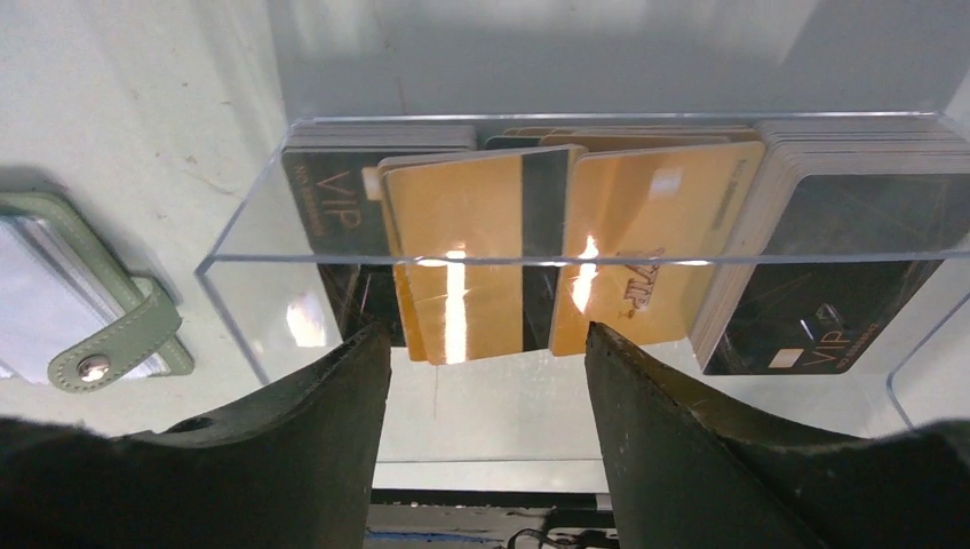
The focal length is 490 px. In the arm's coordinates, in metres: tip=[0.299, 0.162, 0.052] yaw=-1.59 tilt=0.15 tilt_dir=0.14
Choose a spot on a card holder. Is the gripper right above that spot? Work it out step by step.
Card holder: at (136, 340)
Where the gripper would land: (488, 304)
Error right in the picture ≈ -0.132 m
Error up in the picture ≈ -0.029 m
Picture right, in the arm's axes = (cos(yaw), sin(yaw)) = (cos(-1.59), sin(-1.59)) = (-0.019, -1.000)
Picture up, in the arm's axes = (-sin(yaw), cos(yaw)) = (1.000, -0.019)
Move = error right × picture right + error up × picture up = -0.132 × (-0.019, -1.000) + (-0.029) × (1.000, -0.019) = (-0.026, 0.133) m
New position = tip + move = (0.299, 0.162) + (-0.026, 0.133) = (0.273, 0.295) m
Distance to move = √((-0.026)² + 0.133²) = 0.136 m
Lined up (within 0.02 m)? 0.136 ≥ 0.02, so no
